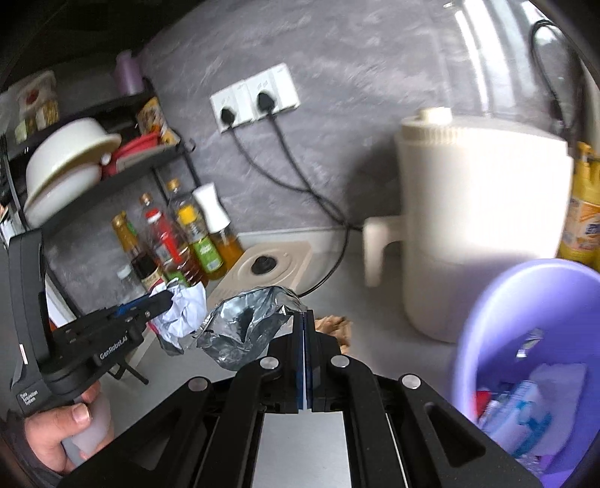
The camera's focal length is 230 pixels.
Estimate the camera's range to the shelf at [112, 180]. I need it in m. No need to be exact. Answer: 0.29 meters.
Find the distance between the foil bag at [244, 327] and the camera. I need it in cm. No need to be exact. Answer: 15 centimeters.
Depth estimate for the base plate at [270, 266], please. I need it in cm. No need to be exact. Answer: 45 centimeters.
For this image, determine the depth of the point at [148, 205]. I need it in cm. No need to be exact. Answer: 47 centimeters.
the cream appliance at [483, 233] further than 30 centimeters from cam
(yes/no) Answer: No.
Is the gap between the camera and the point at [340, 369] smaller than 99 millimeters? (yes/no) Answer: Yes.
